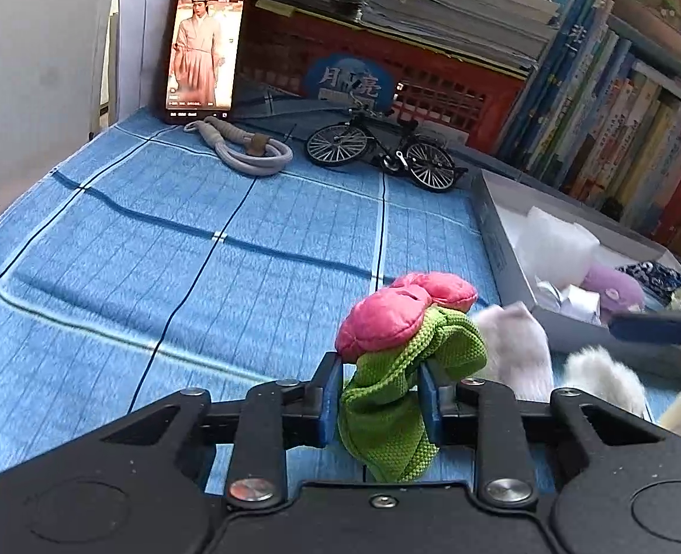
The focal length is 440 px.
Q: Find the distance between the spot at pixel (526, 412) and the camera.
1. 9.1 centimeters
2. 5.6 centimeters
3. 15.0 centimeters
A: 1. 9.1 centimeters
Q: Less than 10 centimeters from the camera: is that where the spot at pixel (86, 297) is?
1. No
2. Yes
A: 1. No
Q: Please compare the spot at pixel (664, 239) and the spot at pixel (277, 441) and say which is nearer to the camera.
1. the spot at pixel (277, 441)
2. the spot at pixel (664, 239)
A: 1. the spot at pixel (277, 441)
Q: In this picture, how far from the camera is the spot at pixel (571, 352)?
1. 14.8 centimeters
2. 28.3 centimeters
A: 2. 28.3 centimeters
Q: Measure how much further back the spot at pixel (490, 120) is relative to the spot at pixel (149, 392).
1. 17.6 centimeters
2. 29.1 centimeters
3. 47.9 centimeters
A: 2. 29.1 centimeters
